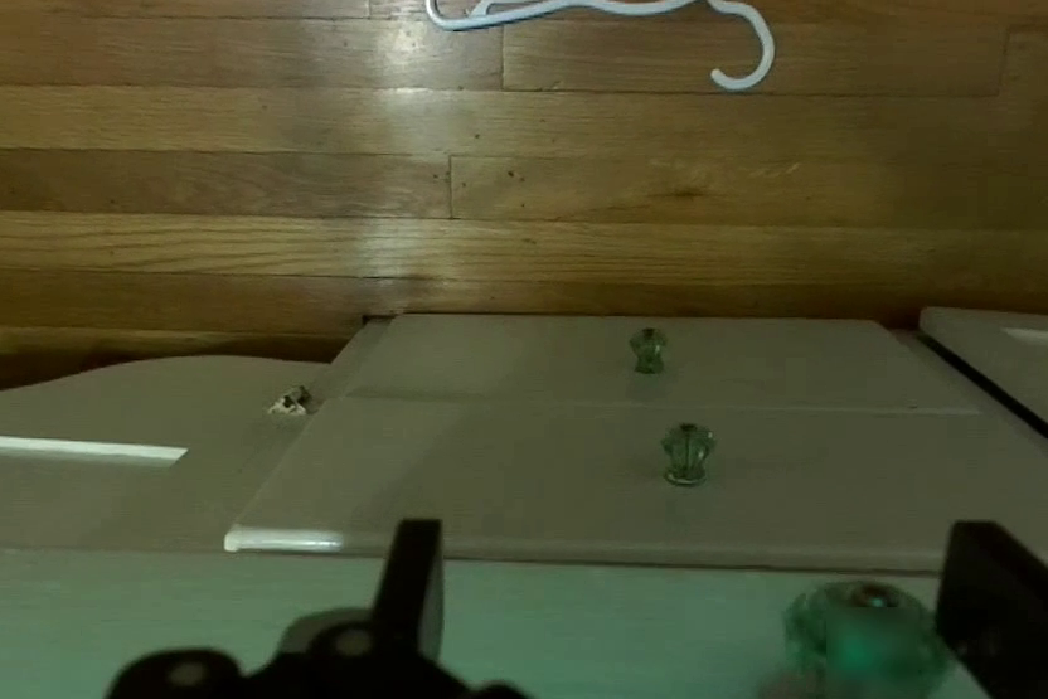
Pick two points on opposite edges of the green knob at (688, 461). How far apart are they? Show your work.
True size ≈ 3.4 cm
Endpoints: (688, 423), (688, 485)
Size in pixels = 485 - 423 = 62 px
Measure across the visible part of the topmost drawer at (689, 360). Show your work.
True size ≈ 44.2 cm
Endpoints: (371, 353), (929, 367)
Size in pixels = √((929 - 371)² + (367 - 353)²) = 558 px
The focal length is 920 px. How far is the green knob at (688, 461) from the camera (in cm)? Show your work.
Distance from the camera = focal length · true size / size in pixels = 920 · 3.4 / 62 = 50.5 cm
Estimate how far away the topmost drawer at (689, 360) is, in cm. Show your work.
Distance from the camera = focal length · true size / size in pixels = 920 · 44.2 / 558 = 72.9 cm
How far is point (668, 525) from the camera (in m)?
0.461
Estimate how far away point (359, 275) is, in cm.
90.8
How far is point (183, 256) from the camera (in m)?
0.915
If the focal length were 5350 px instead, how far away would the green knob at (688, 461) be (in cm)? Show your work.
Distance from the camera = focal length · true size / size in pixels = 5350 · 3.4 / 62 = 293.4 cm
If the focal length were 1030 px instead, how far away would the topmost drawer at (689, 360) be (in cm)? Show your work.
Distance from the camera = focal length · true size / size in pixels = 1030 · 44.2 / 558 = 81.6 cm
